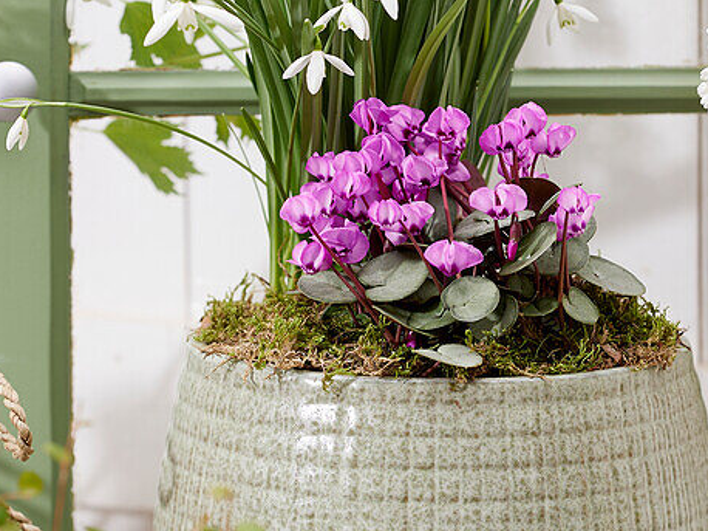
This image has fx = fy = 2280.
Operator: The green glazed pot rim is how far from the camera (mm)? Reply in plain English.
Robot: 953 millimeters, roughly.
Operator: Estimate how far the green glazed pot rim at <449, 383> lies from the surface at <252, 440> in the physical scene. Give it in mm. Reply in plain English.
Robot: ~89 millimeters
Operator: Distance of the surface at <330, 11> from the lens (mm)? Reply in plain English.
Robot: 994 millimeters or so.
